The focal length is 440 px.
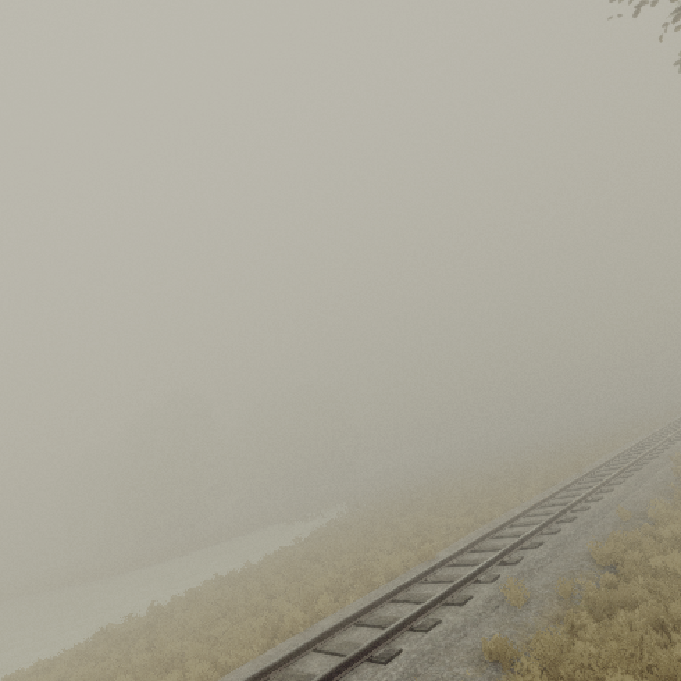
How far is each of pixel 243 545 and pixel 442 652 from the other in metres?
34.2

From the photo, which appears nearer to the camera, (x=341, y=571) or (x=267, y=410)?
(x=341, y=571)

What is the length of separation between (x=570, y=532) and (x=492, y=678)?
708 cm

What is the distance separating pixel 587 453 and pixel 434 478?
1425 cm

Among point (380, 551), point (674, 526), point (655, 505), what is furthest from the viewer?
point (380, 551)

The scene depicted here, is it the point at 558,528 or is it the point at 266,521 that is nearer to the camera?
the point at 558,528

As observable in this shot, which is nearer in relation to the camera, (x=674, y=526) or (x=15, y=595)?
(x=674, y=526)

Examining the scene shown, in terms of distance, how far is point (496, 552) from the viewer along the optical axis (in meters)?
12.9

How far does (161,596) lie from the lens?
2566 cm

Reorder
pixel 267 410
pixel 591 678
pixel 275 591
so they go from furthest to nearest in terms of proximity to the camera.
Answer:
1. pixel 267 410
2. pixel 275 591
3. pixel 591 678

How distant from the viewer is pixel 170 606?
18.2 m

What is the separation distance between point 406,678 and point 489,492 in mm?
19122

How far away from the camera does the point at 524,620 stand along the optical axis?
8725 millimetres

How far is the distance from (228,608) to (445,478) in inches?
1057

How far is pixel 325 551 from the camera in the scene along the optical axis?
21937mm

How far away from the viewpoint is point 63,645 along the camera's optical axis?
20008 millimetres
